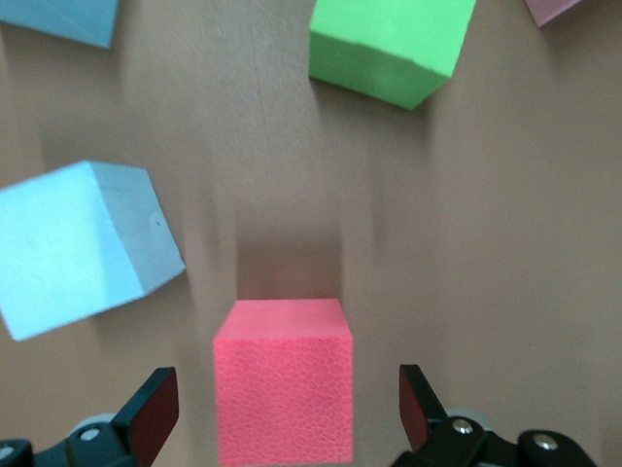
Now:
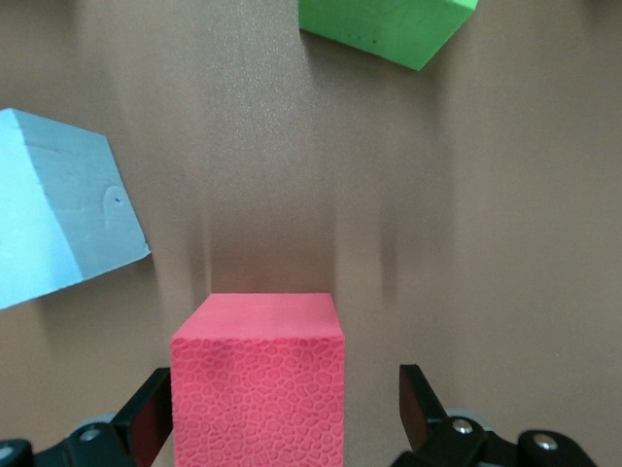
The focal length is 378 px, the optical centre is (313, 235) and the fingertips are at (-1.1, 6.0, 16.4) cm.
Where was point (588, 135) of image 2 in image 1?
[556, 160]
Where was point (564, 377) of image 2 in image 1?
[539, 368]
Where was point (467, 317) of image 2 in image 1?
[455, 317]
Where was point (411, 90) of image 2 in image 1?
[404, 126]
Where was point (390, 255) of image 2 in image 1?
[388, 265]
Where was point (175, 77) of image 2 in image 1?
[204, 119]
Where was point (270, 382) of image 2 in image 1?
[293, 373]
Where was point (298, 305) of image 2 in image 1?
[313, 309]
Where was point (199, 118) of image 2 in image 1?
[225, 152]
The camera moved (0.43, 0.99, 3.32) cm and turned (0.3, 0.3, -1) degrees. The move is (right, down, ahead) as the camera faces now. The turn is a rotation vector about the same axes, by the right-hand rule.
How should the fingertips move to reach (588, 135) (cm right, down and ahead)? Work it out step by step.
Same point in image 1: (556, 160)
Lens distortion: small
With the camera's turn undone = (556, 160) rotated by (-0.3, -0.3, 1) degrees = (554, 167)
Disparity in x = 554 - 588 = -34 px
Pixels from centre = 554 - 313 = 241 px
Depth = (focal length · move right - pixels from centre · move ahead) / disparity = (378 · 0.43 - 241 · 3.32) / (-34) = (162.54 - 800.12) / (-34) = -637.58 / (-34) = 18.8 cm
Right of the camera ≈ 13.9 cm
Down from the camera ≈ -5.0 cm
From the fingertips = (right, down, depth) - fingertips = (13.9, -5.0, 18.8) - (-1.1, 6.0, 16.4) = (15.0, -11.0, 2.4) cm
Would closing now pinch that exact spot? no
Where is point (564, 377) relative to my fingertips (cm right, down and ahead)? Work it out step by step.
Same point in image 1: (539, 368)
Lens distortion: small
With the camera's turn undone = (539, 368) rotated by (-0.3, -0.3, 1) degrees = (534, 374)
Disparity in x = 534 - 564 = -30 px
Pixels from centre = 534 - 313 = 221 px
Depth = (focal length · move right - pixels from centre · move ahead) / disparity = (378 · 0.43 - 221 · 3.32) / (-30) = (162.54 - 733.72) / (-30) = -571.18 / (-30) = 19.0 cm
Right of the camera ≈ 12.8 cm
Down from the camera ≈ 7.3 cm
From the fingertips = (right, down, depth) - fingertips = (12.8, 7.3, 19.0) - (-1.1, 6.0, 16.4) = (13.9, 1.3, 2.6) cm
Would closing now pinch that exact spot? no
